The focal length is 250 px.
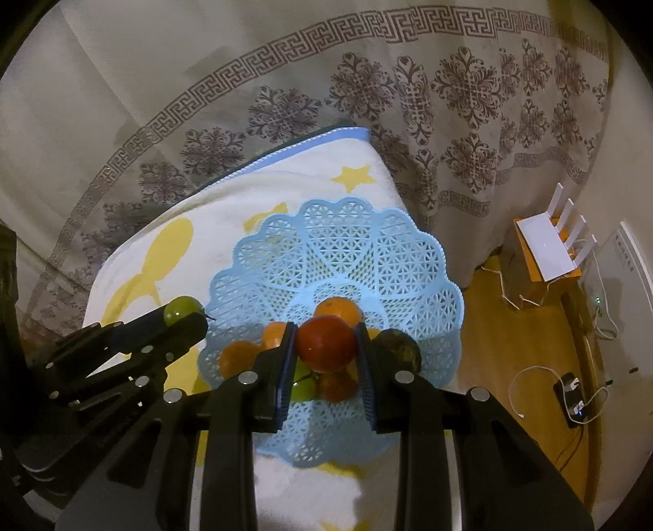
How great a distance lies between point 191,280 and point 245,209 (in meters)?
0.13

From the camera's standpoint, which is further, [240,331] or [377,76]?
[377,76]

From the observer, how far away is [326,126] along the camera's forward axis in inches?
16.19

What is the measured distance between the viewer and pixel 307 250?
9.70 inches

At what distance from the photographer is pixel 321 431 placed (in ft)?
0.53

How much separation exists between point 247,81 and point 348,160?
22.7 cm

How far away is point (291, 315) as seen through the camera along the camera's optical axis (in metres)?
0.24

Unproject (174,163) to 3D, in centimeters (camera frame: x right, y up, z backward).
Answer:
(-31.0, 21.7, -42.3)

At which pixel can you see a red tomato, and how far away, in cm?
[325,344], 10.4 cm

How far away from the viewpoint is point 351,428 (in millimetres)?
155

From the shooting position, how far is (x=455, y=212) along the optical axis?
528 mm

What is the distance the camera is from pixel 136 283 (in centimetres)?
39.1

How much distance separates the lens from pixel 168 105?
30.6 centimetres

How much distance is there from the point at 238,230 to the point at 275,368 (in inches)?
10.71

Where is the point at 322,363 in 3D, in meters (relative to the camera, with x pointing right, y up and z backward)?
(-0.001, -0.042, -0.104)

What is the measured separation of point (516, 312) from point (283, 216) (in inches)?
36.15

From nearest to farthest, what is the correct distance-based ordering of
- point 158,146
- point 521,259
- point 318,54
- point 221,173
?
point 318,54, point 158,146, point 221,173, point 521,259

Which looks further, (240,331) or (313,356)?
(240,331)
